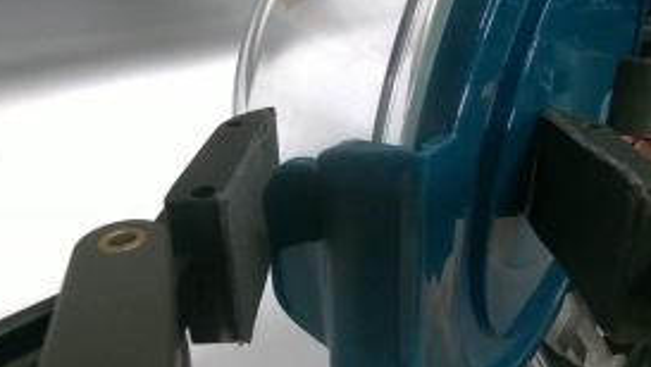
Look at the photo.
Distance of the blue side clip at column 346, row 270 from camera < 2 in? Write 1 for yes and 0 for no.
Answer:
0
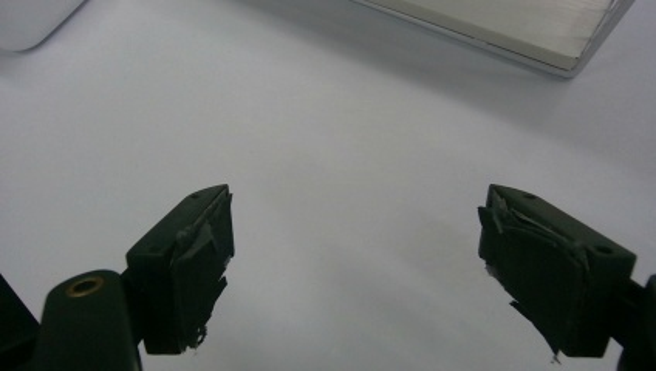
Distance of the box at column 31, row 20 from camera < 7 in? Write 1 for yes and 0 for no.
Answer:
0
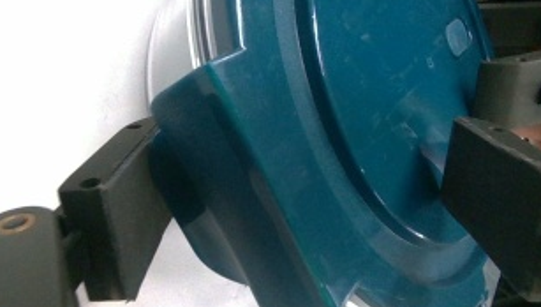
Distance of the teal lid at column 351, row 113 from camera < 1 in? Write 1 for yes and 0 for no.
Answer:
0
